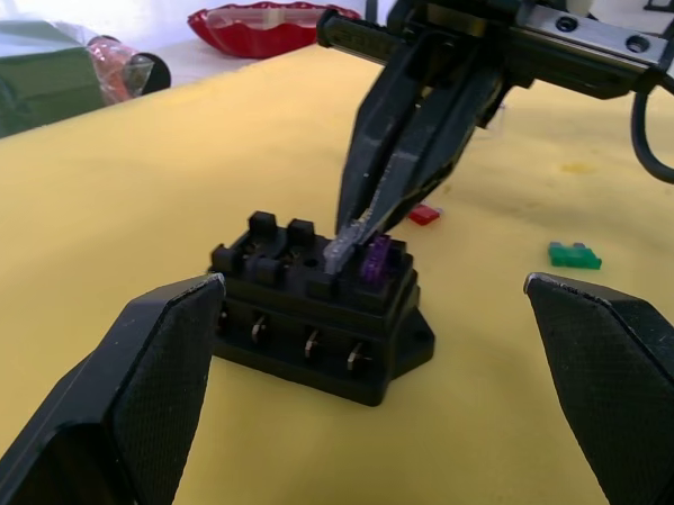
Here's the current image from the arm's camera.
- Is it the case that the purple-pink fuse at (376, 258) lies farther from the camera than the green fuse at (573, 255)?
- no
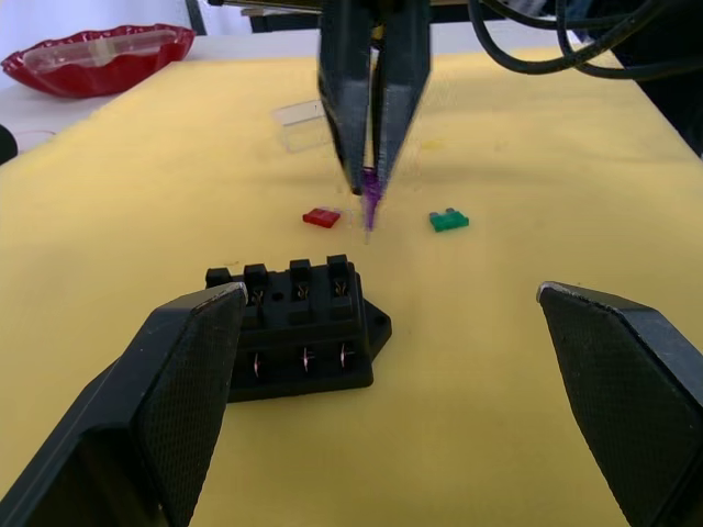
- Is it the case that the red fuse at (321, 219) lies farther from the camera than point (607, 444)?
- yes
